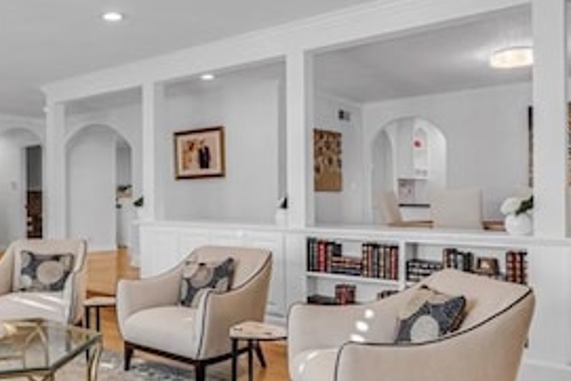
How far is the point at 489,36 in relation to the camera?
17.3 feet

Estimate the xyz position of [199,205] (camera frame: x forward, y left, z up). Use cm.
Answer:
(724, 112, -18)

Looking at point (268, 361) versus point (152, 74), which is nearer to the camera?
point (268, 361)

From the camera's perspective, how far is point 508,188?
7.65 m

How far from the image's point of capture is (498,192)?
304 inches

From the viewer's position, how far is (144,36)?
4660 mm

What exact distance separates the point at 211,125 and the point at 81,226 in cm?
391

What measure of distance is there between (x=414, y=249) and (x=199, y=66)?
7.73 feet

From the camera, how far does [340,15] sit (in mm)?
4297

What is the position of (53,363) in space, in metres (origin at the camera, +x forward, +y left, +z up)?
(2.45, 1.03, -0.76)

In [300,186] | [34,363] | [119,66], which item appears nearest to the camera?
[34,363]

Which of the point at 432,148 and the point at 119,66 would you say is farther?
the point at 432,148

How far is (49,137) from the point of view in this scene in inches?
250

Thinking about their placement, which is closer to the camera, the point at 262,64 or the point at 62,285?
the point at 62,285

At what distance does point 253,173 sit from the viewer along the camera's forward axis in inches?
266

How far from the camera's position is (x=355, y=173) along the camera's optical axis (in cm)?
848

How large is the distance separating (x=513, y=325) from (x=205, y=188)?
505 centimetres

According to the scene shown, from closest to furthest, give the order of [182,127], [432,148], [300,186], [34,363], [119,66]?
[34,363], [300,186], [119,66], [182,127], [432,148]

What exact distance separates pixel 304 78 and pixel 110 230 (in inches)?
264

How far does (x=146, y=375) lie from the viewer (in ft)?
12.0

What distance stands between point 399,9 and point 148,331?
8.66 ft

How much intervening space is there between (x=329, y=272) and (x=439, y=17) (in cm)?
189

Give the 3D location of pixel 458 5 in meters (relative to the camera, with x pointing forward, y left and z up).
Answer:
(3.87, -1.01, 1.14)
